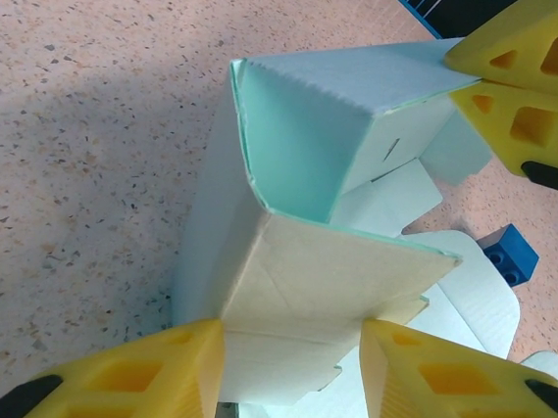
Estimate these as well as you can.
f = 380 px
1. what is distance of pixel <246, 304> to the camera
8.4 centimetres.
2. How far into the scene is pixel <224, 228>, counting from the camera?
7.9 centimetres.
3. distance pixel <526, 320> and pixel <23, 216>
32.5 centimetres.
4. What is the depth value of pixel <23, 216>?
14.1 centimetres.
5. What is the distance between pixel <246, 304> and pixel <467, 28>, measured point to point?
64.0 centimetres.
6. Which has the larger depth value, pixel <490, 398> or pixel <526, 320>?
Pixel <526, 320>.
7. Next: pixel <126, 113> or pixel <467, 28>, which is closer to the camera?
Pixel <126, 113>.
